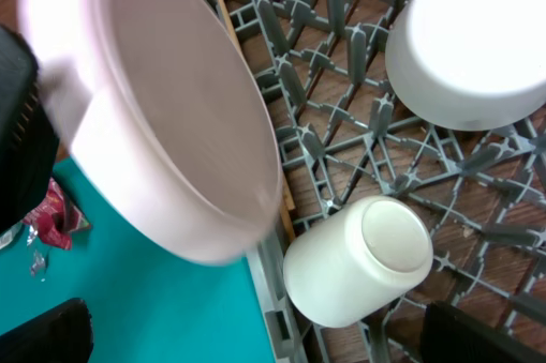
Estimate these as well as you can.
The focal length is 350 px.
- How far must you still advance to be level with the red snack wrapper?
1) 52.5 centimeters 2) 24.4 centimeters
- 2
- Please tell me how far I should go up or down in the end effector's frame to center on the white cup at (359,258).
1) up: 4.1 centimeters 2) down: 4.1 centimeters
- 2
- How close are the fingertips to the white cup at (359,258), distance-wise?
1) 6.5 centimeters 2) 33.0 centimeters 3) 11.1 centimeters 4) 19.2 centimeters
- 3
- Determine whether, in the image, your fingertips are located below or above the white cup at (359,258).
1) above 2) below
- 2
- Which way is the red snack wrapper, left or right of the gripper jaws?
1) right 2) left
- 2
